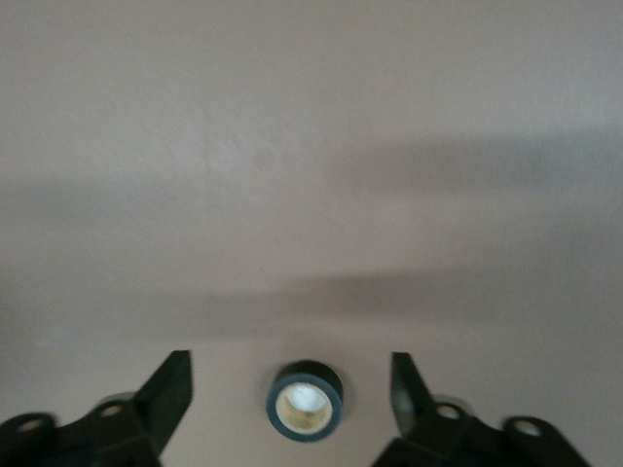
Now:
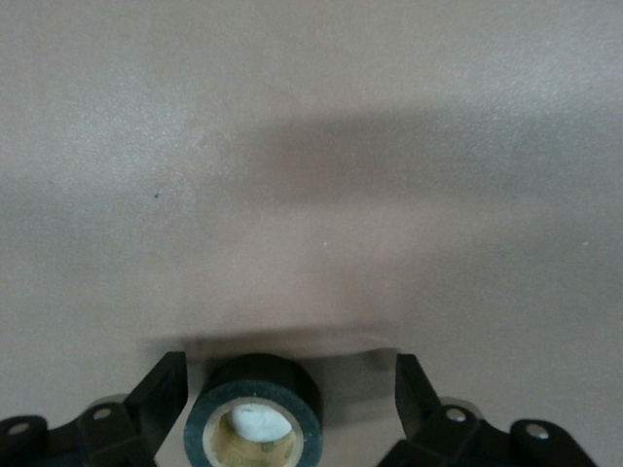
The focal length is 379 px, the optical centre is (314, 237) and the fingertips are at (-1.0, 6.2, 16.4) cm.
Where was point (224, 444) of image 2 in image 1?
[287, 412]
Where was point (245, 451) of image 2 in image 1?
[298, 419]
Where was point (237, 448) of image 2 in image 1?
[293, 416]
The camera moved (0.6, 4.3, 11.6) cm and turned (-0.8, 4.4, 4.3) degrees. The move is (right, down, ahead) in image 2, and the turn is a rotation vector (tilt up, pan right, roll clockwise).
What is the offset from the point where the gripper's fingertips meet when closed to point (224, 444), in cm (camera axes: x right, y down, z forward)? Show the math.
Same point in image 1: (287, 412)
Lens distortion: small
Corrected for the turn = (287, 412) rotated by (0.8, -4.4, -4.3) degrees = (271, 409)
Shift in x = 271 − 224 = 47 px
Pixels from centre = 271 − 314 = -43 px
Depth = (focal length × move right − pixels from centre × move ahead) / shift = (379 × 0.6 − (-43) × 11.6) / 47 = (227.4 − (-498.8)) / 47 = 726.2 / 47 = 15.5 cm
Right of the camera = (x − centre x) × depth / focal length = (224 − 314) × 15.5 / 379 = -3.7 cm
Down from the camera = (y − centre y) × depth / focal length = (444 − 237) × 15.5 / 379 = 8.5 cm
Offset = (right, down, depth) − fingertips = (-3.7, 8.5, 15.5) − (-1.0, 6.2, 16.4) = (-2.7, 2.3, -0.9) cm
Would closing now pinch that exact spot? no
